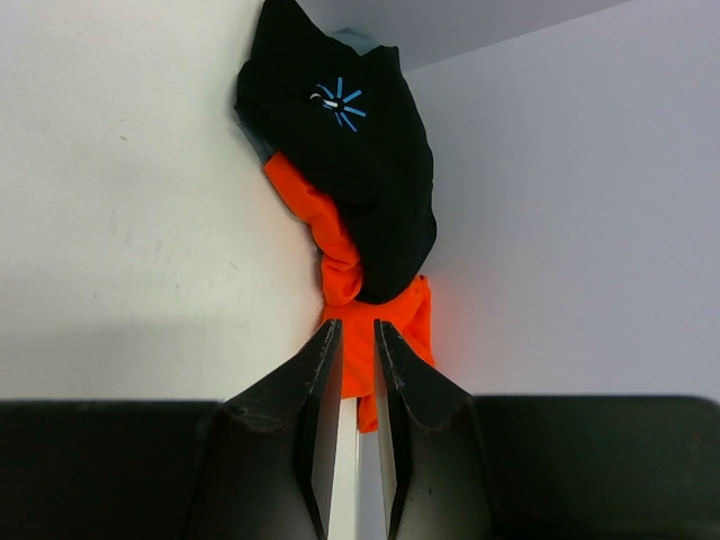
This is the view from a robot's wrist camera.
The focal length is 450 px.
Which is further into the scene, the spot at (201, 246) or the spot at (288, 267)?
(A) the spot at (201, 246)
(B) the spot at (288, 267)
(B)
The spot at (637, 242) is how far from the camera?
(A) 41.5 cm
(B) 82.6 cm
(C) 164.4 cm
(A)
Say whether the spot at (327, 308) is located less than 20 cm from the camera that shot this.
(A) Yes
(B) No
(B)
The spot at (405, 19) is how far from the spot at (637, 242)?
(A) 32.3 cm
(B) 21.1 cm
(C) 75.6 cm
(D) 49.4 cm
(A)
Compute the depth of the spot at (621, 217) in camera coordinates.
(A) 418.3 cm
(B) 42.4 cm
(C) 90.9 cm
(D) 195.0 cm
(B)
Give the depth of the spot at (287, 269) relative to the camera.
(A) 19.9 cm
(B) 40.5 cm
(B)
